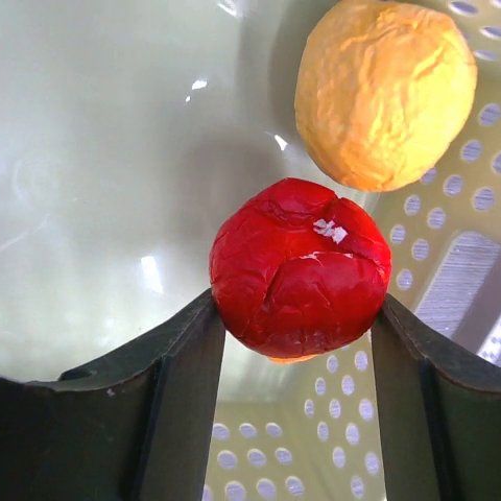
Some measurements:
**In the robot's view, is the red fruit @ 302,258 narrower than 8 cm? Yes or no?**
Yes.

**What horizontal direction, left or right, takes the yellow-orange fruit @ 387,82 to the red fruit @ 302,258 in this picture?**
Left.

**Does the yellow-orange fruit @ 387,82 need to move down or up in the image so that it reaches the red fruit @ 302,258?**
Down.

